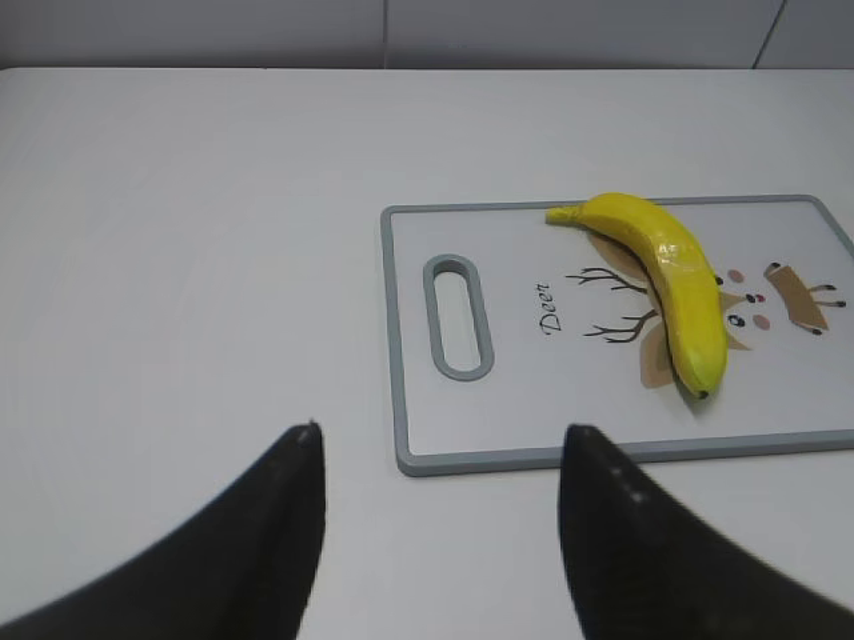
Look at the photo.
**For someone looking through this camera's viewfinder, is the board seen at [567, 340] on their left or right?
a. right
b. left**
a

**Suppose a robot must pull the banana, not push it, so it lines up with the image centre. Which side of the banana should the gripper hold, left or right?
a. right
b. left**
b

